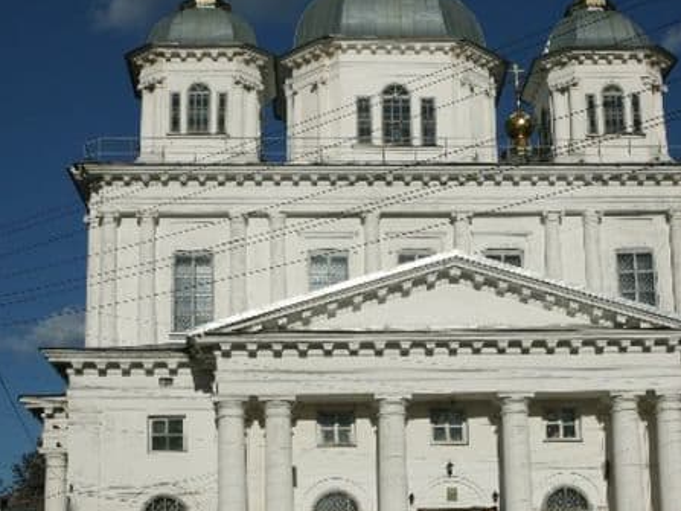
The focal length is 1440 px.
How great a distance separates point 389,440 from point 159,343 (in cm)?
824

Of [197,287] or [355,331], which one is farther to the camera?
[197,287]

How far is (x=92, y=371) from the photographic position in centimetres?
3466

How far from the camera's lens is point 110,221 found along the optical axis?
39.5 metres

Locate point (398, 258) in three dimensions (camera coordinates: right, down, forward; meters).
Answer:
(1.58, 0.08, 39.34)

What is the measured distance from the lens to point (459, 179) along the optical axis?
39711mm

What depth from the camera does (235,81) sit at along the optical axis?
40962mm

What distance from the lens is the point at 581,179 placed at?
39.8m

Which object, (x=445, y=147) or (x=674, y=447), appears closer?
(x=674, y=447)

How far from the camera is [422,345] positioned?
32.5m

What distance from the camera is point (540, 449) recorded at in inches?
1358

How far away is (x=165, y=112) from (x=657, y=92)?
14.4m

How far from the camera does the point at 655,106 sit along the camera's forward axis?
41.9 meters

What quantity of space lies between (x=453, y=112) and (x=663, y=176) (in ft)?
20.4

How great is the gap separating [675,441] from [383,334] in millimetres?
7148

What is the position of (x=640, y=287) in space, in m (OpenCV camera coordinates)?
(8.30, 0.89, 39.54)

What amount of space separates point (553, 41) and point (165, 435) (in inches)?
684

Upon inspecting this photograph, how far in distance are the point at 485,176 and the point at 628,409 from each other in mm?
9341

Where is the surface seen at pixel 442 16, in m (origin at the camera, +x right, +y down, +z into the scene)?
(2.98, -6.99, 41.96)

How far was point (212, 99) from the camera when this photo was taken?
135 feet
